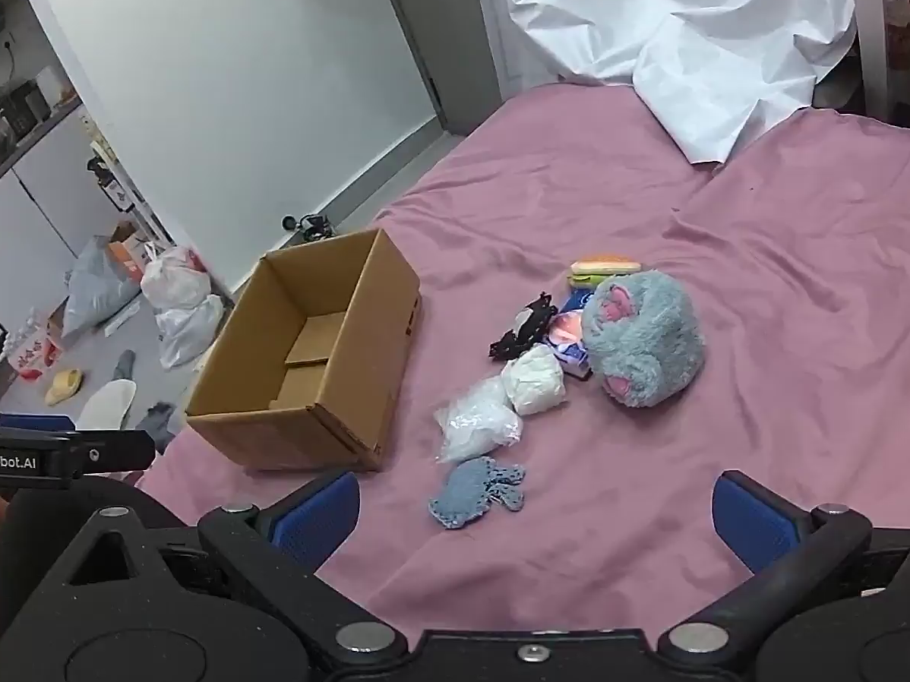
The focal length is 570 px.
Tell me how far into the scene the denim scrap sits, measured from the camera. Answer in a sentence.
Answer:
The camera is separated from the denim scrap by 37.4 centimetres.
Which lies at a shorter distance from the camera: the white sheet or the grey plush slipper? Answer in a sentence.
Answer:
In the comparison between the white sheet and the grey plush slipper, the closer to the camera is the grey plush slipper.
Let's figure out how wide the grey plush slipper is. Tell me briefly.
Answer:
The grey plush slipper is roughly 8.0 centimetres across.
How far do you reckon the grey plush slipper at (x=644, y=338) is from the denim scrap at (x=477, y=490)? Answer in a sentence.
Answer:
The distance separating the grey plush slipper and the denim scrap is roughly 15.1 centimetres.
